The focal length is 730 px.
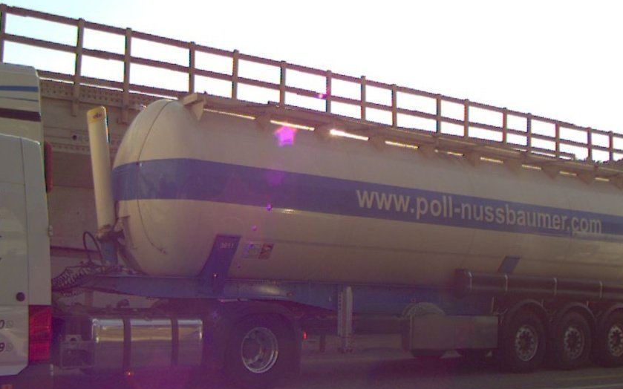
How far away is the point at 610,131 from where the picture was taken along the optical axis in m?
26.5

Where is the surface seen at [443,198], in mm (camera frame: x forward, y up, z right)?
(12043, -79, 2078)

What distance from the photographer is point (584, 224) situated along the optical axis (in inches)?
550

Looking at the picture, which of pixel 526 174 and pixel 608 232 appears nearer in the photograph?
pixel 526 174

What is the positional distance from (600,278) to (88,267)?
11.4 meters

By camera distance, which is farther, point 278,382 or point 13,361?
point 278,382

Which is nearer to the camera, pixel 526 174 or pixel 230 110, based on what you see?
pixel 230 110

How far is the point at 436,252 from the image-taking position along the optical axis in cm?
1200

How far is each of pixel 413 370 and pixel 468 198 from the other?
2810 millimetres

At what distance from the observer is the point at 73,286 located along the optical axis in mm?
5460

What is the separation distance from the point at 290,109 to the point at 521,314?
558 cm

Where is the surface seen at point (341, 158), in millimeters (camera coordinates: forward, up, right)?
(10849, 487, 408)

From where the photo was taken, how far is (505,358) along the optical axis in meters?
12.9

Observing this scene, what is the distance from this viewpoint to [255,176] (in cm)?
982

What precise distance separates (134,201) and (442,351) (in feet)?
25.2

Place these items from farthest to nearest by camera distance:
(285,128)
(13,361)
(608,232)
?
(608,232) → (285,128) → (13,361)

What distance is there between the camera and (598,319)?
14.3 metres

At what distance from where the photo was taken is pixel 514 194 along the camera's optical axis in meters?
13.0

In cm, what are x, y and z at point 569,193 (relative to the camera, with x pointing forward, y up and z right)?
(1401, -2, 464)

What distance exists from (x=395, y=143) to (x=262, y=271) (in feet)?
10.1

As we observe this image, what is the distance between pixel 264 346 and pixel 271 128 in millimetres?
2933

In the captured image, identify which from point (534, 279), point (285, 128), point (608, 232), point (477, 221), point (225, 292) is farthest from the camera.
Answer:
point (608, 232)

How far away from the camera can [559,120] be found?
24860 millimetres
